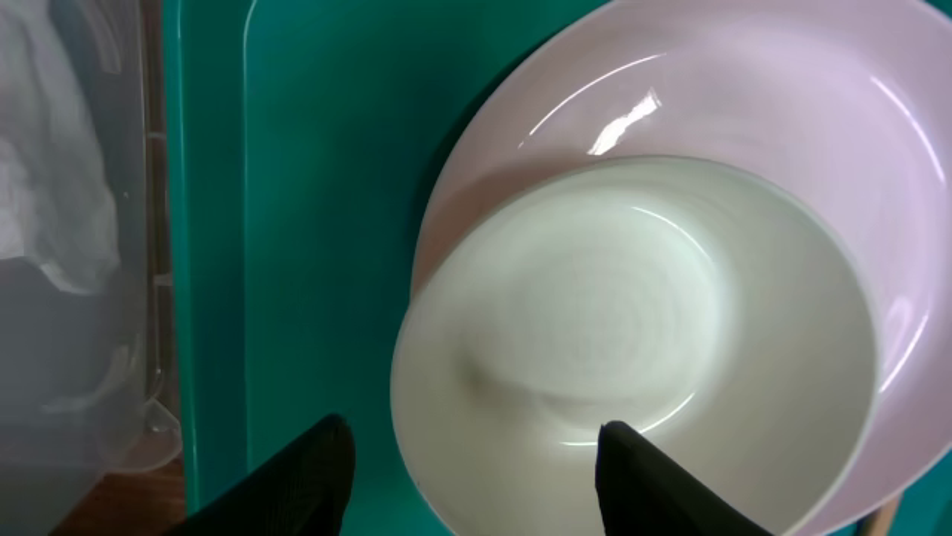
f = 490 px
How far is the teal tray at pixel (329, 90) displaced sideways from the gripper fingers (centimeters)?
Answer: Left by 4.5 cm
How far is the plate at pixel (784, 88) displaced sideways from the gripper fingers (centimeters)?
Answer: Right by 9.2 cm
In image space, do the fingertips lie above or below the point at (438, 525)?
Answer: Above
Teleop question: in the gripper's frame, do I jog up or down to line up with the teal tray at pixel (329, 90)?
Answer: Up
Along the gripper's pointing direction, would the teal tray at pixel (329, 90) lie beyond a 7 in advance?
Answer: No
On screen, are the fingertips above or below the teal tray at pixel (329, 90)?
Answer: Below
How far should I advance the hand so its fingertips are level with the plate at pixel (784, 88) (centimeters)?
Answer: 8.0 cm
